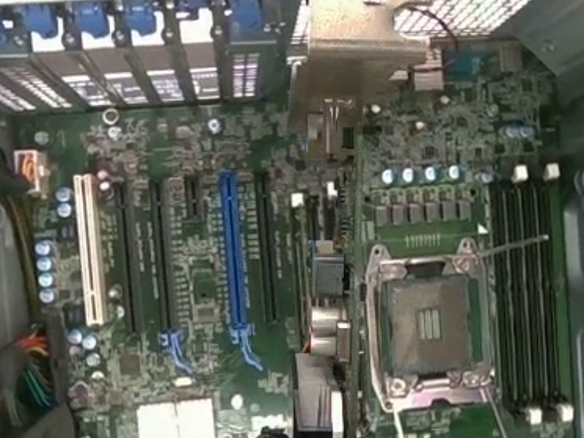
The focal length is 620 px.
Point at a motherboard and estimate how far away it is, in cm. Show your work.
Position in the image: (211, 251)
Endpoints: (49, 334), (562, 277)
Apparent span = √((562 − 49)² + (334 − 277)²) = 516 px
Physical span ≈ 31.0 cm
Depth = focal length × physical span ÷ apparent span = 620 × 31.0 ÷ 516 = 37.2 cm
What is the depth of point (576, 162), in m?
0.365
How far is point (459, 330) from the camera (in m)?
0.380
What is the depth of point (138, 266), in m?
0.362
